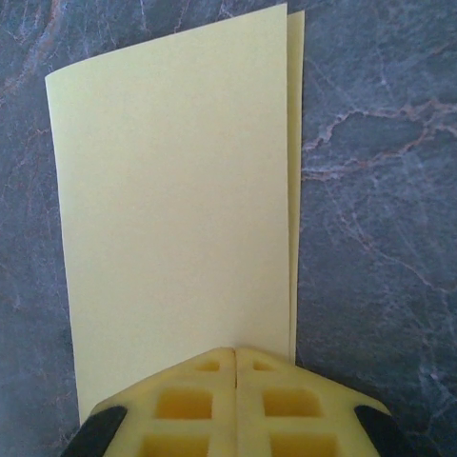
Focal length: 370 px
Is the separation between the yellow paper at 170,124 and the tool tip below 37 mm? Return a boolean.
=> False
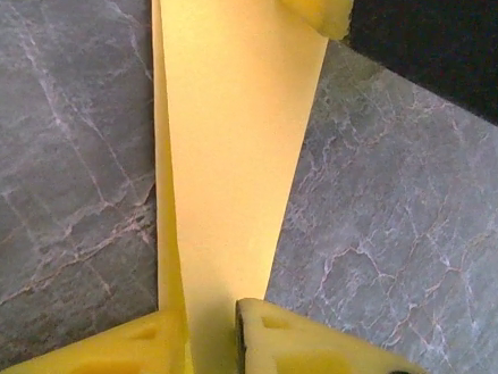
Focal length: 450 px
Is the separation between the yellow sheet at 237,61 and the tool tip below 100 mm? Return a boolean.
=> True
